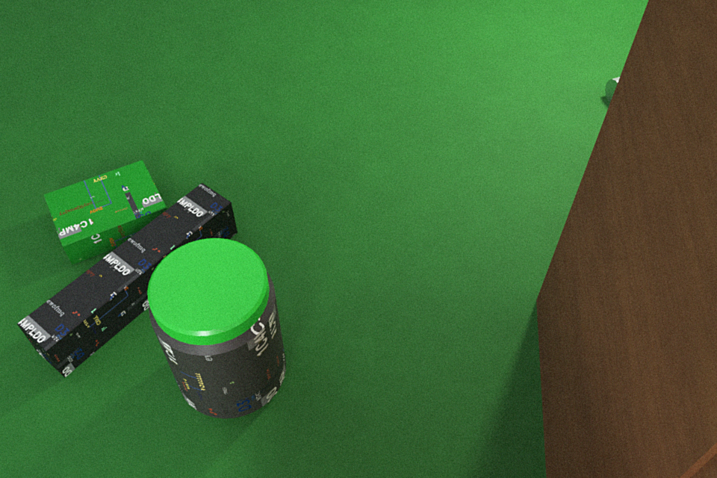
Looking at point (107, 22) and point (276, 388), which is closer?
point (276, 388)

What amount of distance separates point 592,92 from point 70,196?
1.759 feet

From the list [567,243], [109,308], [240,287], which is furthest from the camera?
[109,308]

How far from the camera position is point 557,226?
2.035 ft

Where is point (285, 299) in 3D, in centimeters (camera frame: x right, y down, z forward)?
(-6.0, 5.0, 57.0)

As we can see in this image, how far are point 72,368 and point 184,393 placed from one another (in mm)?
100

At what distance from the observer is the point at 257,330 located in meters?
0.435

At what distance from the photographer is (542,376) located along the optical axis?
52.0 centimetres

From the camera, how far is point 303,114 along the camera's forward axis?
2.340 ft

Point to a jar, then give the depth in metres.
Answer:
(218, 326), 0.415 metres

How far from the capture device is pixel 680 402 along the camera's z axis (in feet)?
0.884

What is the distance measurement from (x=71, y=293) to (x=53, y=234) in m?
0.114

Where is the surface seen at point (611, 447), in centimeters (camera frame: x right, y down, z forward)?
(12.8, 10.5, 34.6)

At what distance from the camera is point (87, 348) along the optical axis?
20.72 inches

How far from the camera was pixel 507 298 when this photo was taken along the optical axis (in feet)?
1.875

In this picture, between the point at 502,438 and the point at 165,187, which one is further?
the point at 165,187

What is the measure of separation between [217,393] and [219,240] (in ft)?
0.343

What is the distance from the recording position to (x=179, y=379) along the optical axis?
470 mm
